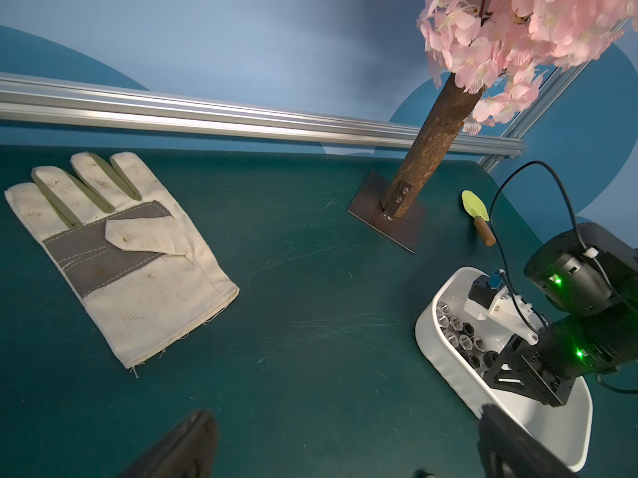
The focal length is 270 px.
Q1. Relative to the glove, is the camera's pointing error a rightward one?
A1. yes

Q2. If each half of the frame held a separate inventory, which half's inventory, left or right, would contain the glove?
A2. left

